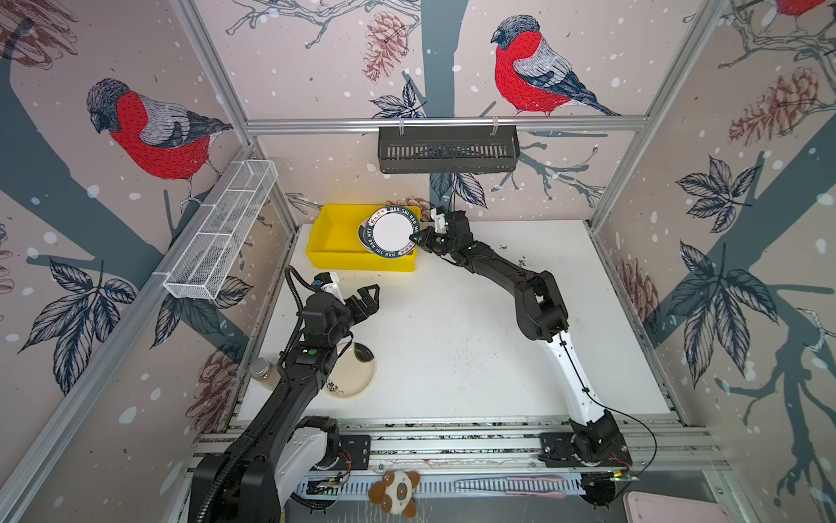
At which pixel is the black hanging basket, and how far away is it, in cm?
(402, 149), 97.2 cm
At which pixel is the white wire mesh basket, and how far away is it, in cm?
(200, 270), 71.7 cm
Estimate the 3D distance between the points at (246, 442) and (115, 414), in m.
0.364
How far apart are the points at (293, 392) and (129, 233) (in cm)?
45.8
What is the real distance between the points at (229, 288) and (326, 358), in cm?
48.7
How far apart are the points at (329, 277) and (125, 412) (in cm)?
43.9
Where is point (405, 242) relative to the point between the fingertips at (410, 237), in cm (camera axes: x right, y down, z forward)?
-1.6, 1.7, 0.3
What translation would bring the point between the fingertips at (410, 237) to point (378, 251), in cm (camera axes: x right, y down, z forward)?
-10.4, 4.7, -0.9
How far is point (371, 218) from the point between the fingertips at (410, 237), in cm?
14.7
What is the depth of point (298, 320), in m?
0.627
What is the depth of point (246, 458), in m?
0.413
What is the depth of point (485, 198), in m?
1.230
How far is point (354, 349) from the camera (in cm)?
91.2
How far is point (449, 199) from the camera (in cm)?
123.1
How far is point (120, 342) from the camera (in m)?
0.547
